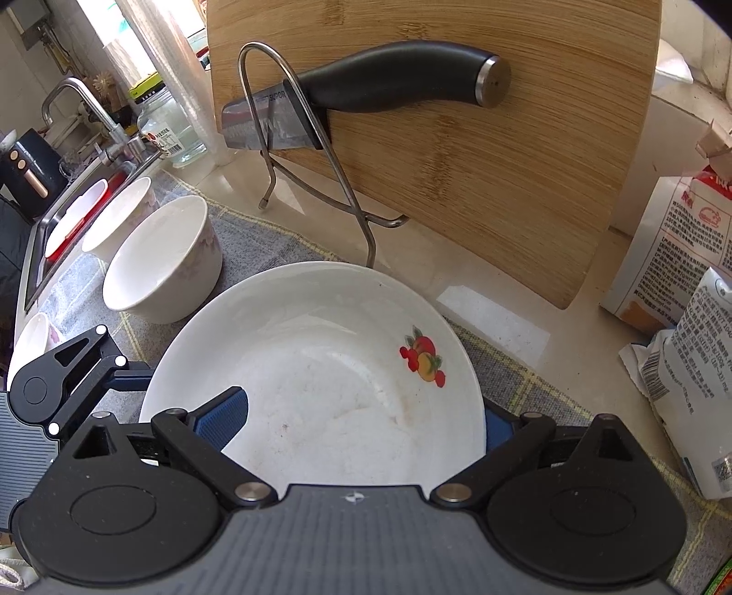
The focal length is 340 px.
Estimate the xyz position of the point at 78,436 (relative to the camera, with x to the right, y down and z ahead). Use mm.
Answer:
(-74, 33, 64)

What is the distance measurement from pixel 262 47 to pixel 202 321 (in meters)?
0.15

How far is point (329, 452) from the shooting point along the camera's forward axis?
141mm

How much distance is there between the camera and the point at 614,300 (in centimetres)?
14.7

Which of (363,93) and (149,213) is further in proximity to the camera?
(149,213)

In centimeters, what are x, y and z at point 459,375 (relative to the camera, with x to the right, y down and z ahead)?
(3.9, 2.3, 12.0)

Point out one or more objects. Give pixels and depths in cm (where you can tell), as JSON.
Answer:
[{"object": "plate", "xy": [320, 366], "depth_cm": 16.4}, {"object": "bamboo cutting board", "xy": [481, 124], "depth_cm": 10.7}, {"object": "wire rack", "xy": [320, 151]}]

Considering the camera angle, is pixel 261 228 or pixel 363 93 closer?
pixel 363 93

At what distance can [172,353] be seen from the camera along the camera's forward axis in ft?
0.54

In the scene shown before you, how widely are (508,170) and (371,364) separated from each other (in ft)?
0.33

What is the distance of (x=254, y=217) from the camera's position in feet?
0.95

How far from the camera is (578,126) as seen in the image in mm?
79

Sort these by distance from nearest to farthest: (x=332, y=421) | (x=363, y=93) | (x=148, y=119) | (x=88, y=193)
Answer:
(x=363, y=93) < (x=332, y=421) < (x=148, y=119) < (x=88, y=193)

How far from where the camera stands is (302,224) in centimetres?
26.2

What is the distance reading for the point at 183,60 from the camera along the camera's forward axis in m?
0.26

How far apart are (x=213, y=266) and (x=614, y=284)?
260 mm

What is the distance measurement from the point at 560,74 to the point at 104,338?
0.26m

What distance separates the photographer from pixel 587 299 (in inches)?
6.56
